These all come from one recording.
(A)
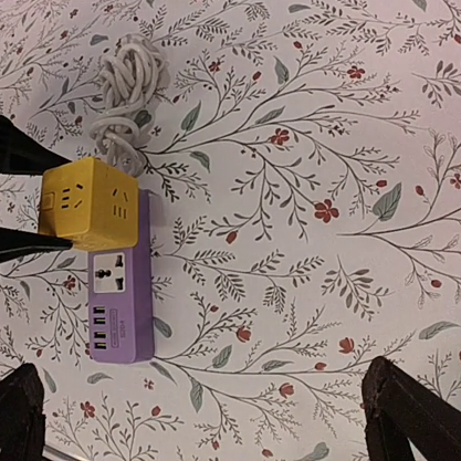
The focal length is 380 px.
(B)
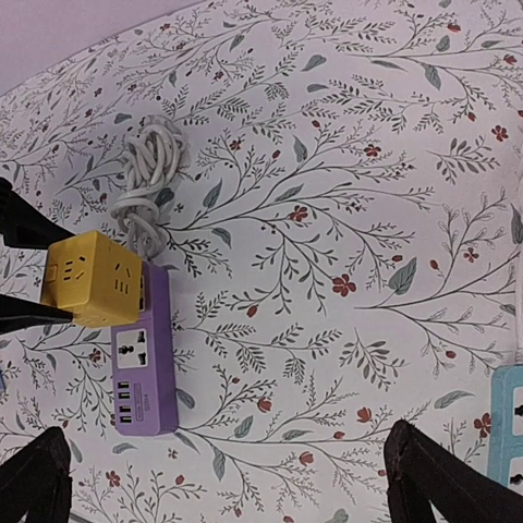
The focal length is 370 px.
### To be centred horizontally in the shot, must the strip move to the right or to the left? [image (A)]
Right

